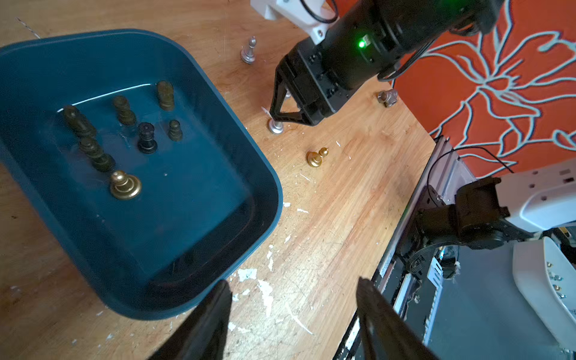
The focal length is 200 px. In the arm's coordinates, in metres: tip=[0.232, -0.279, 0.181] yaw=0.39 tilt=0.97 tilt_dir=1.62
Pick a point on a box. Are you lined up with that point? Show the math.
Box: pixel (258, 202)
Going straight down, the gripper lands at: (229, 279)
Gap right in the image ≈ 0.024 m
Gap up in the image ≈ 0.083 m
Image right, in the arm's axes = (cos(yaw), sin(yaw)) = (cos(0.39), sin(0.39)) = (0.925, 0.380)
Image up, in the arm's axes = (-sin(yaw), cos(yaw)) = (-0.380, 0.925)
Move = gap right * image right + gap up * image up = 0.024 * (0.925, 0.380) + 0.083 * (-0.380, 0.925) = (-0.009, 0.086) m
Goal = tip + move = (0.232, -0.279) + (-0.009, 0.086) = (0.223, -0.193) m
Length of the move = sqrt((-0.009)^2 + 0.086^2) = 0.086 m
Lined up (within 0.02 m)? 0.086 >= 0.02, so no
